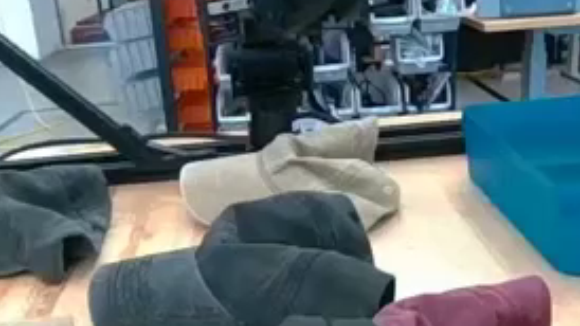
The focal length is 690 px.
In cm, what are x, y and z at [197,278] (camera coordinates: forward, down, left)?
(43.8, 7.5, 6.0)

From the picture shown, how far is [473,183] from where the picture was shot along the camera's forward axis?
2.222ft

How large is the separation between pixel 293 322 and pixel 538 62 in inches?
107.14

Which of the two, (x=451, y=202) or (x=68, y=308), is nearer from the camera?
(x=68, y=308)

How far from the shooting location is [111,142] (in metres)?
0.737

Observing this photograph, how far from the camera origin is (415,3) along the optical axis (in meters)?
2.308

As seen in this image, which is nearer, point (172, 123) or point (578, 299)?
point (578, 299)

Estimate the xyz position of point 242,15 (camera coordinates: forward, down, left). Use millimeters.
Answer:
(580, -121, 40)

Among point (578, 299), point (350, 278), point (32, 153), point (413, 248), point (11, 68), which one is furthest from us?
point (32, 153)

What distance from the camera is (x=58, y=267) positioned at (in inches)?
20.57

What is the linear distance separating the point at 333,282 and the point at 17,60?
46.4 cm

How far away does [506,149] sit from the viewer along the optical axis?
1.810ft

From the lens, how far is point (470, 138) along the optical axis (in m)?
0.648

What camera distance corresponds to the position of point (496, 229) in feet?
1.865

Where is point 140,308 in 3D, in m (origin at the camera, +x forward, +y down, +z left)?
(0.420, 0.091, 0.094)

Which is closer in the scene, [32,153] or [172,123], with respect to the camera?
[32,153]

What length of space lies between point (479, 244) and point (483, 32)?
207.7cm

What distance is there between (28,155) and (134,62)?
2.160 metres

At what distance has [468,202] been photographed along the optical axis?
0.628 metres

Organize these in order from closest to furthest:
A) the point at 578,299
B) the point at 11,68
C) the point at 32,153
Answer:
the point at 578,299 < the point at 11,68 < the point at 32,153

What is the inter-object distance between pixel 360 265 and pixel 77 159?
472mm

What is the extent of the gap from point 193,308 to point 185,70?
8.454 ft

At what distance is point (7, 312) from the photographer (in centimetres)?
48.7
